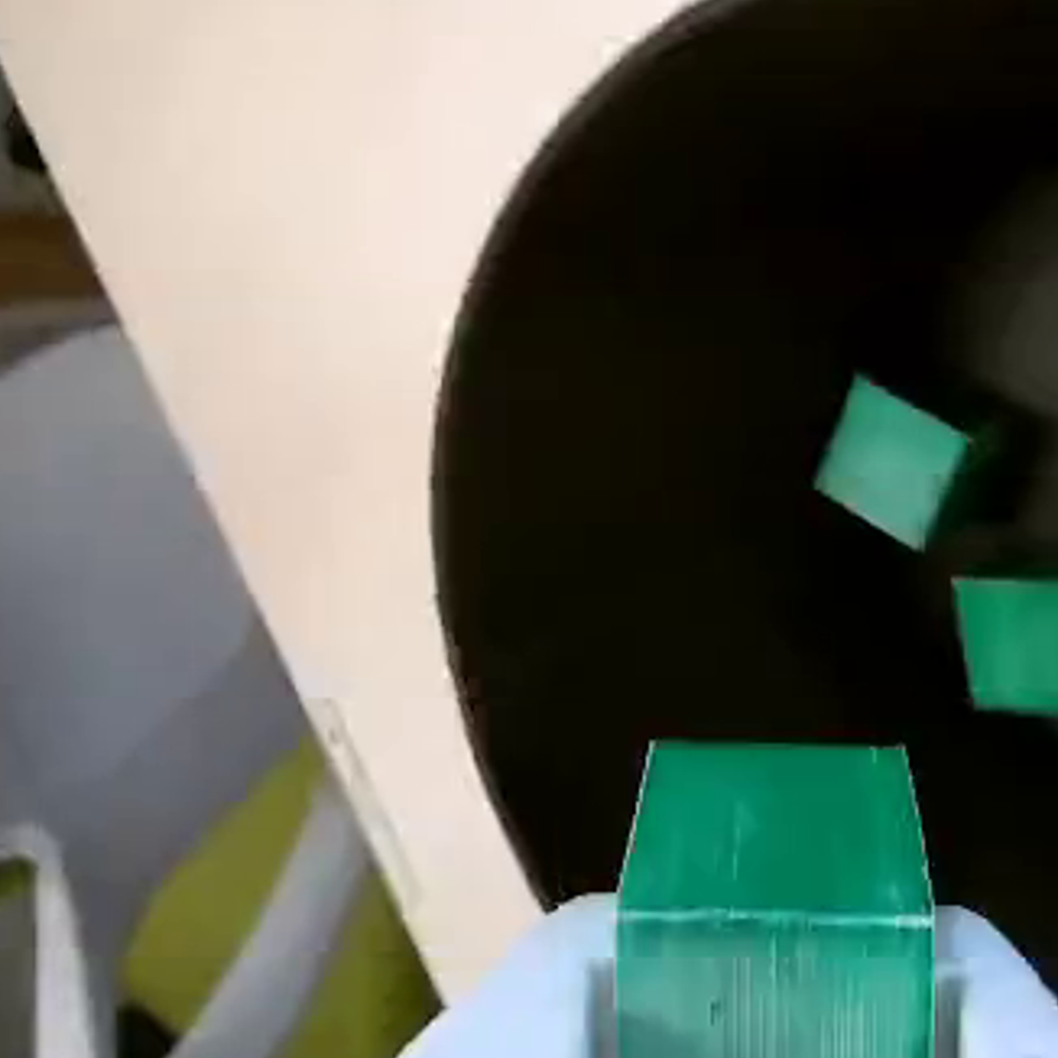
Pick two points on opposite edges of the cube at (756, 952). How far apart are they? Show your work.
True size ≈ 2.2 cm
Edges: (615, 952), (933, 952)
Apparent size = 933 - 615 = 318 px
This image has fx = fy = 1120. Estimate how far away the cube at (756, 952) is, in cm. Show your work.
Distance = focal length × true size / apparent size = 1120 × 2.2 / 318 = 7.7 cm
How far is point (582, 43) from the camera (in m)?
0.197
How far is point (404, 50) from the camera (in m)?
0.220
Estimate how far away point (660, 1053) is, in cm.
8.3
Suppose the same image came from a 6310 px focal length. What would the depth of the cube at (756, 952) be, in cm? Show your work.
Distance = focal length × true size / apparent size = 6310 × 2.2 / 318 = 43.7 cm
